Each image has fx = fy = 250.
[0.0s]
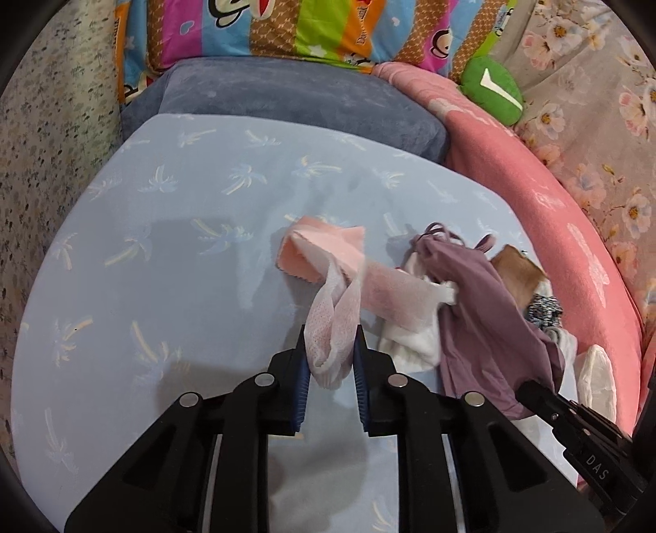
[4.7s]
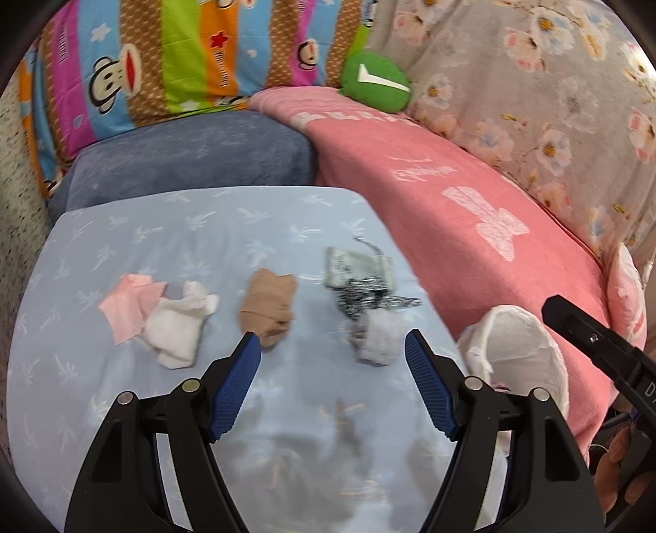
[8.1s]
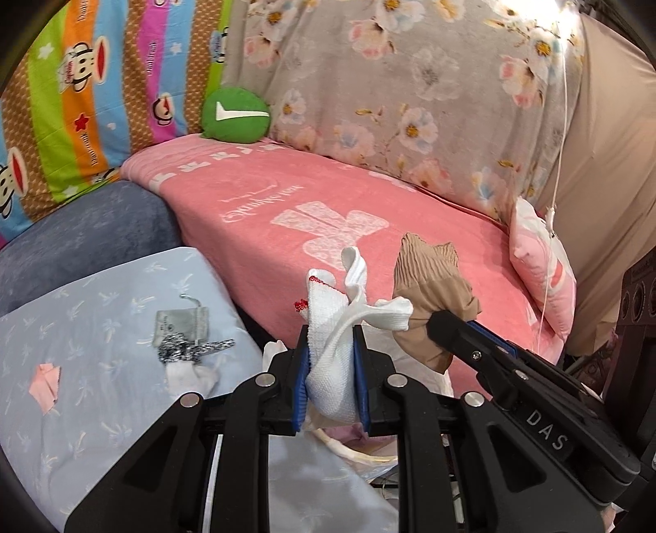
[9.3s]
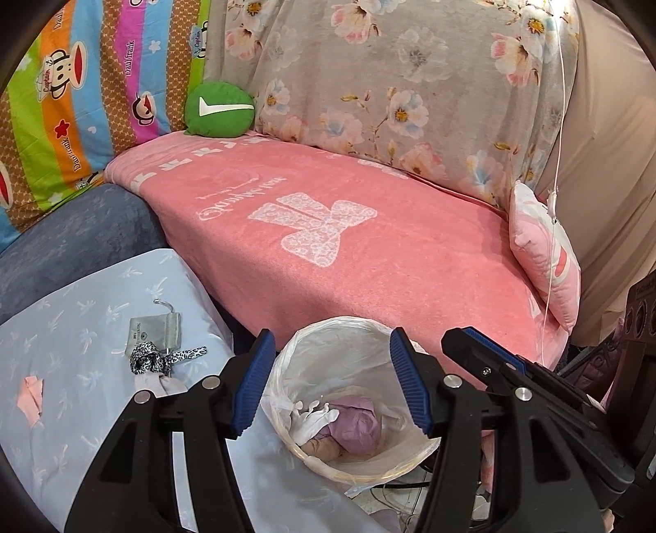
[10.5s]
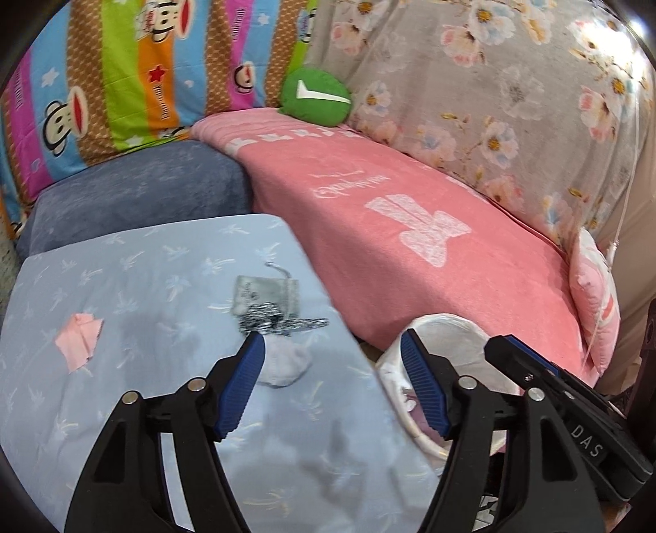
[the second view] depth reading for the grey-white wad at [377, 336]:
25.0 cm
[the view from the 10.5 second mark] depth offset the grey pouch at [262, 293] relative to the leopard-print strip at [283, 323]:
5.5 cm
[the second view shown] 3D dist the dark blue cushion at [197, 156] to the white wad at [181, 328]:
47.6 cm
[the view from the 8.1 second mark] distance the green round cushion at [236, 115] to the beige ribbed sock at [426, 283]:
121.7 cm
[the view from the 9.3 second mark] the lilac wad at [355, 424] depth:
38.4 cm
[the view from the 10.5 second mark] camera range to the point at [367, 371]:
31.2 cm
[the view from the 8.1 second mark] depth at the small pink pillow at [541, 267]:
49.7 cm
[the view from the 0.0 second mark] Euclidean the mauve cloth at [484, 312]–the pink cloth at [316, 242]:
11.8 cm
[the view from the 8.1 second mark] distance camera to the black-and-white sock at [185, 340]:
29.7 cm
